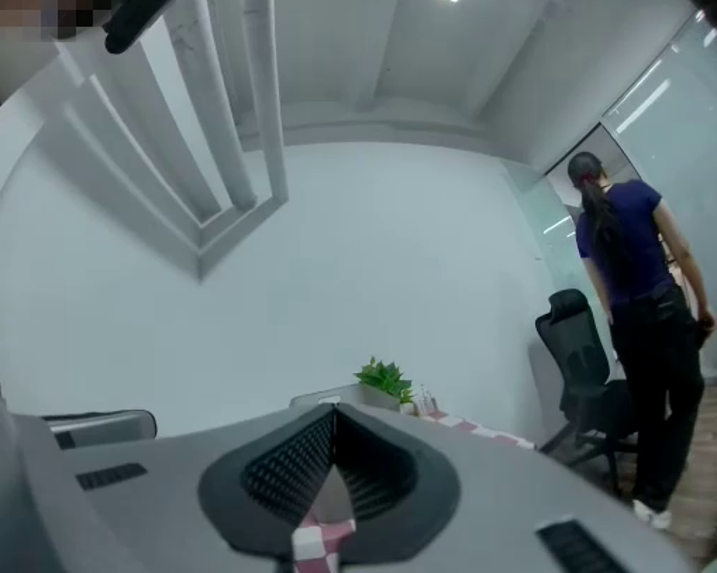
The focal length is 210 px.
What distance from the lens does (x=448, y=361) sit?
100.2cm

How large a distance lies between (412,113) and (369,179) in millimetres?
1361

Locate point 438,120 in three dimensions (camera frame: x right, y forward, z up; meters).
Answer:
(0.889, 1.922, 1.768)

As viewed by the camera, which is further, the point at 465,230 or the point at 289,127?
the point at 289,127

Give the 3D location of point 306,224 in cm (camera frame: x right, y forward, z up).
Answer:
(-27.1, 108.3, 33.1)

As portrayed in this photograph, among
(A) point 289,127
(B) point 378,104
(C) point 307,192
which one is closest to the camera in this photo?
(C) point 307,192

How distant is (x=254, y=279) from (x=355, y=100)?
2072 mm

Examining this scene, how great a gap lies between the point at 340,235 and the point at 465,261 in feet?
2.450

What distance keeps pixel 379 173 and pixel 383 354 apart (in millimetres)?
1098

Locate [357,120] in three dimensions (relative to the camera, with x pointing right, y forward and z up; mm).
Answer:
(20, 1675, 1510)

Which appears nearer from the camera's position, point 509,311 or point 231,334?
point 231,334

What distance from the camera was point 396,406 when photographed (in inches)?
16.53

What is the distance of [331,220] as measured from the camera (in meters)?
1.120

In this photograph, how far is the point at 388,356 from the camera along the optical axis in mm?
951

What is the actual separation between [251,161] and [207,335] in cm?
110.5

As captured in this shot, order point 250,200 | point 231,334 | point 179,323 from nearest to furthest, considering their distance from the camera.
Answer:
1. point 179,323
2. point 231,334
3. point 250,200

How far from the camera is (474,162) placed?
1583 millimetres

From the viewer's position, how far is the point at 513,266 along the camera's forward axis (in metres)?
1.293

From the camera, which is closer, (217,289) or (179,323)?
(179,323)

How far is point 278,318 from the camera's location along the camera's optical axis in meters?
0.906

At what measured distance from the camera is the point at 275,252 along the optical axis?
1.001 m

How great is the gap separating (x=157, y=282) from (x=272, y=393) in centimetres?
64.5

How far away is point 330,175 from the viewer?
1226 millimetres
